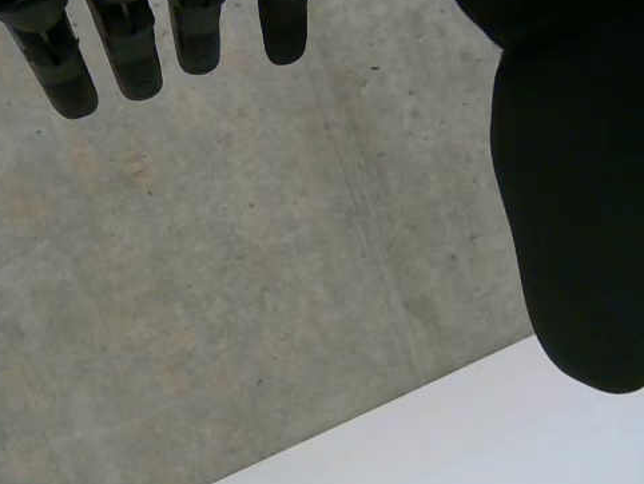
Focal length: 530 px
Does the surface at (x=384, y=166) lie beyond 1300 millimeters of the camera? No
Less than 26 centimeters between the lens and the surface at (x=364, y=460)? No
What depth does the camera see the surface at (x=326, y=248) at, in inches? 27.0 inches, roughly.
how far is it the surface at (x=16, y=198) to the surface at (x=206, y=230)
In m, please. Somewhere around 0.220 meters.
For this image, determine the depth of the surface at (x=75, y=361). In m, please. It's roughly 0.620 meters from the lens.
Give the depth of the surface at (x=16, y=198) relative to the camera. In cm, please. It's about 59.4 centimeters away.
